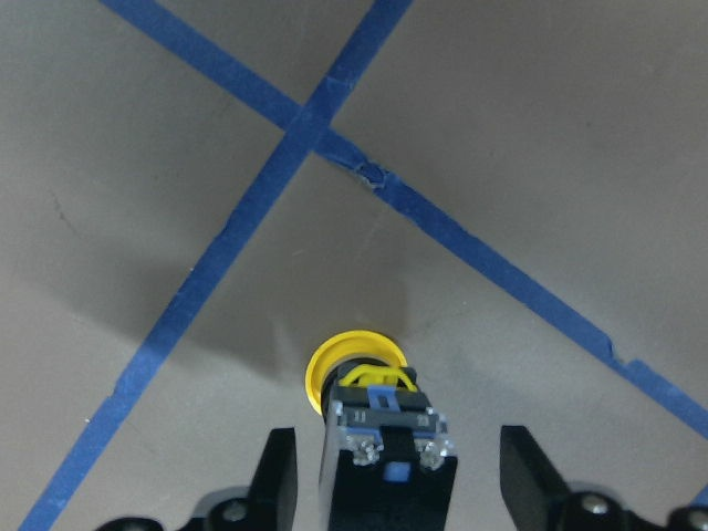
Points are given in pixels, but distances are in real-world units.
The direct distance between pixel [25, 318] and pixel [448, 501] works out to 0.155 meters.
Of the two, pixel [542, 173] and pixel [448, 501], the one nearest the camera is pixel [448, 501].
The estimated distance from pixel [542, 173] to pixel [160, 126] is 0.135 meters.
